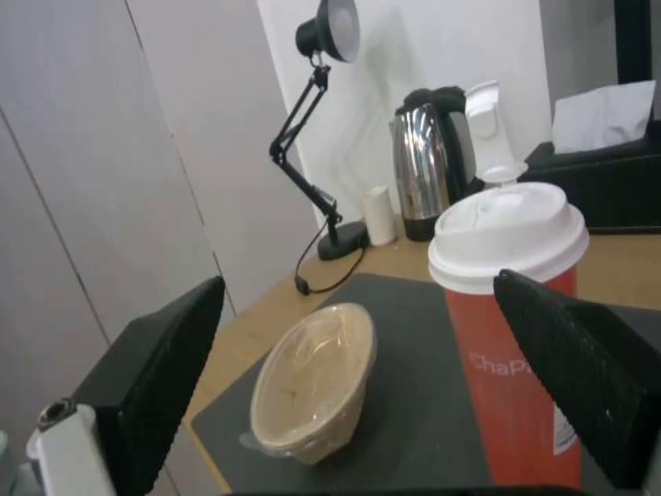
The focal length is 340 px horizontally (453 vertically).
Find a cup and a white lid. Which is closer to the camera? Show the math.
Cup: at (377, 207), depth ≈ 78.9 cm
White lid: at (522, 228), depth ≈ 17.2 cm
Depths: 17.2 < 78.9
Answer: white lid
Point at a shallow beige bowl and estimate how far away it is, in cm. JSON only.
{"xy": [308, 393], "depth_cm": 43.5}
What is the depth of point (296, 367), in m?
0.462
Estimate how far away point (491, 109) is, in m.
0.190
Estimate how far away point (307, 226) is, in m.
1.364
